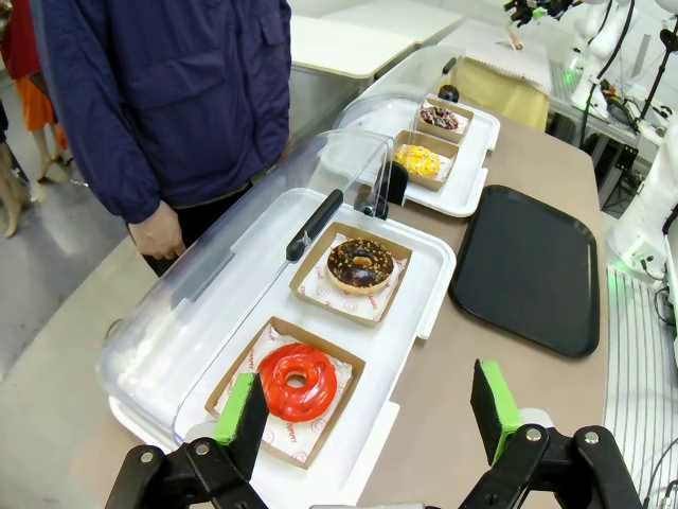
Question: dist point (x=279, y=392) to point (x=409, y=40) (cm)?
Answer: About 148.1 centimeters.

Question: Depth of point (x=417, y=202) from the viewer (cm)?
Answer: 65.3 centimeters.

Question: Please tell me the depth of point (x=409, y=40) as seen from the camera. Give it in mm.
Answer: Maybe 1384 millimeters.

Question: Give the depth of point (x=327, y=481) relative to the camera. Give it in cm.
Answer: 36.1 centimeters or so.

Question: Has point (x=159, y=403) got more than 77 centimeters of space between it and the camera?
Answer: No

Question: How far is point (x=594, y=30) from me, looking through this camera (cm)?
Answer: About 105.4 centimeters.

